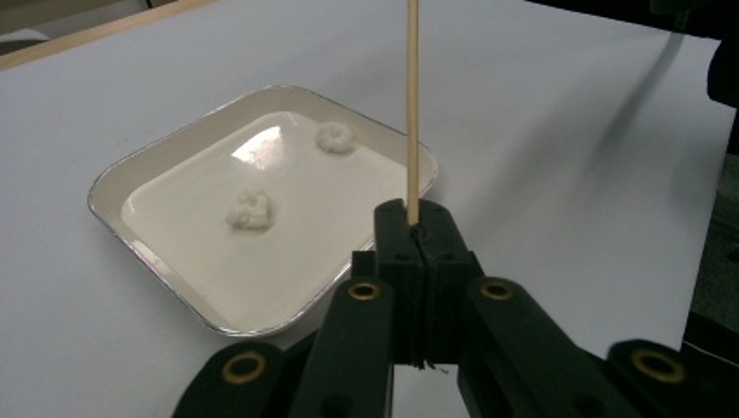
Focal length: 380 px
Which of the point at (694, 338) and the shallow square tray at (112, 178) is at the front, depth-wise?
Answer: That's the shallow square tray at (112, 178).
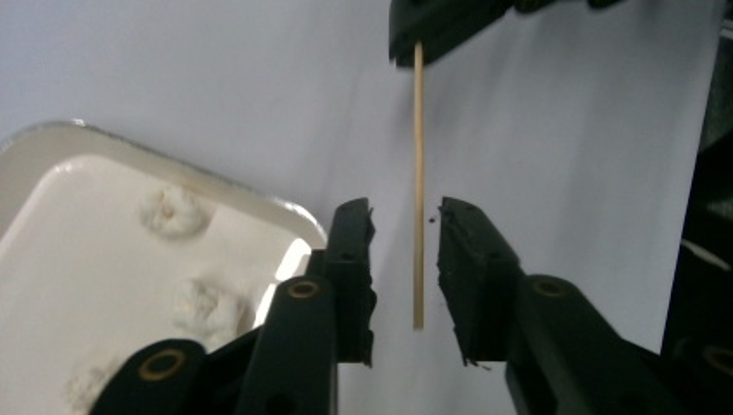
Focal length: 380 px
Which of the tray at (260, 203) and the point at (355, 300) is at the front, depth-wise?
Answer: That's the point at (355, 300).
